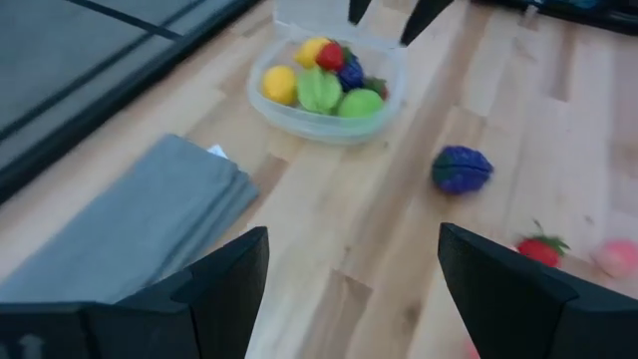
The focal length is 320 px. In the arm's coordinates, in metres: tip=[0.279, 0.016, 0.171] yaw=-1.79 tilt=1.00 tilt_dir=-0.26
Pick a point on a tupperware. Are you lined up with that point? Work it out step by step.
Tupperware: pixel (321, 125)
Going straight down, the gripper lands at: (321, 345)
Error right in the picture ≈ -0.004 m
Error up in the picture ≈ 0.195 m
Picture right, in the arm's axes = (cos(yaw), sin(yaw)) = (cos(-1.79), sin(-1.79)) = (-0.217, -0.976)
Picture up, in the arm's axes = (-sin(yaw), cos(yaw)) = (0.976, -0.217)
Move = error right × picture right + error up × picture up = -0.004 × (-0.217, -0.976) + 0.195 × (0.976, -0.217) = (0.191, -0.038) m
Goal = tip + move = (0.279, 0.016) + (0.191, -0.038) = (0.470, -0.022) m
Length of the move = √(0.191² + (-0.038)²) = 0.195 m
Lined up (within 0.02 m)? 0.195 ≥ 0.02, so no
